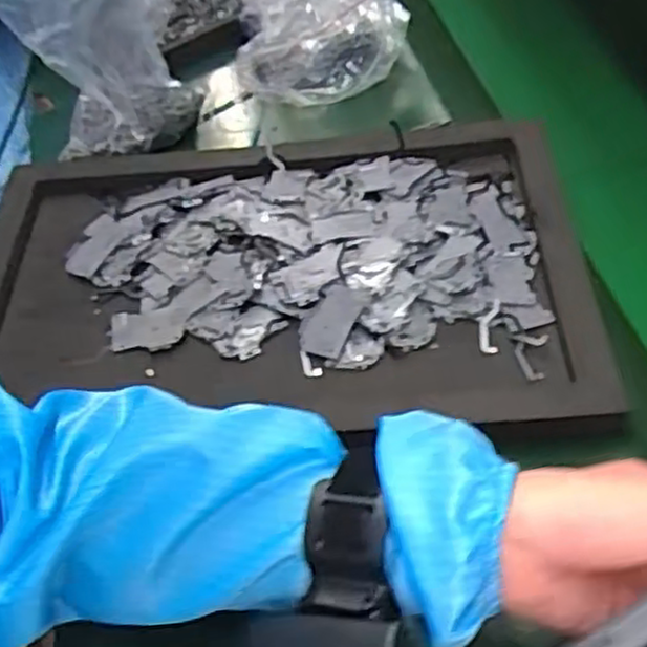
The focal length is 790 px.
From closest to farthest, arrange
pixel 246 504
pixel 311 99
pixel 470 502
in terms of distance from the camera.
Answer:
pixel 470 502 → pixel 246 504 → pixel 311 99

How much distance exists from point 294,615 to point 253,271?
26.7 cm

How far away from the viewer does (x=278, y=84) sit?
712mm

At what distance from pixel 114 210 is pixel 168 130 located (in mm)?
95

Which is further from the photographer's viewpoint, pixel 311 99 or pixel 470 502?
pixel 311 99

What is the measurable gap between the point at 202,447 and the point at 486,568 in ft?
0.40

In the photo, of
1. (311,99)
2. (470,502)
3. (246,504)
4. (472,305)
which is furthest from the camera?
(311,99)

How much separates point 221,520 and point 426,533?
0.09m

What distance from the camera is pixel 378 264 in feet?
1.70

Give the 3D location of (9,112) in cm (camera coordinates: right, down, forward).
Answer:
(-35.2, -23.6, 90.6)

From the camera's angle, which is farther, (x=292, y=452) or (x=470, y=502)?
(x=292, y=452)

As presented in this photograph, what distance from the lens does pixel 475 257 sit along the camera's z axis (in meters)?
0.52

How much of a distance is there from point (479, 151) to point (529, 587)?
0.38 metres

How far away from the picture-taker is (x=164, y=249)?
0.56 m

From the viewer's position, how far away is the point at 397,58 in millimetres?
703

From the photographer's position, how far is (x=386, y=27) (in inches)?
26.77

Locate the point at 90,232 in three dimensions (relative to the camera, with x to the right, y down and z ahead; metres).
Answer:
(-0.171, -0.066, 0.586)

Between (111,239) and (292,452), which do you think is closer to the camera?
(292,452)

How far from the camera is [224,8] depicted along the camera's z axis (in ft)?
2.49

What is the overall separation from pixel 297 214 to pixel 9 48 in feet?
1.67

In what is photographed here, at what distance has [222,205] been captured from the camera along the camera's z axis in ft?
1.89

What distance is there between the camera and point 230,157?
618mm

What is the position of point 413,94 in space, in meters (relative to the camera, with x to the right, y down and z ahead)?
(0.084, -0.211, 0.736)
